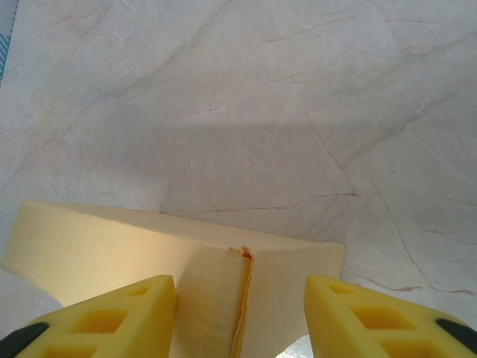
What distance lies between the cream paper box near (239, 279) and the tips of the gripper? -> approx. 10 millimeters
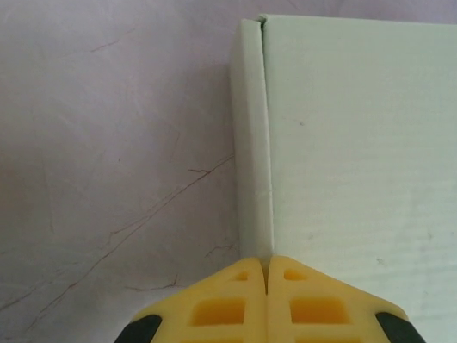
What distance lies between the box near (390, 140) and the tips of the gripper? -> approx. 68 millimeters
